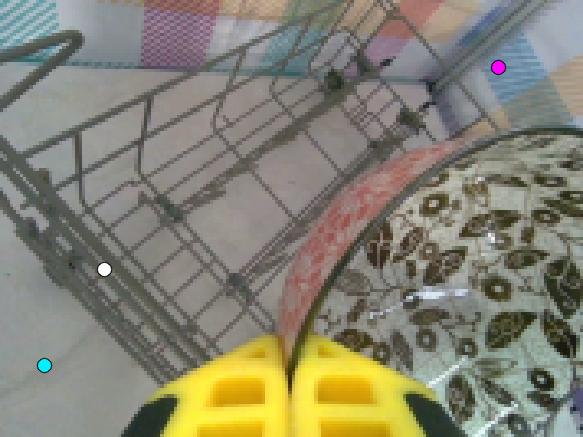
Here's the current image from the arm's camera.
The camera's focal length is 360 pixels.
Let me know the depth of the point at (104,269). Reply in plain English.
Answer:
Somewhere near 175 mm.
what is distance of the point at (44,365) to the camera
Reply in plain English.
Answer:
Roughly 315 mm.
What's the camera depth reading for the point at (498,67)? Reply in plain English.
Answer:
The depth is 672 mm.
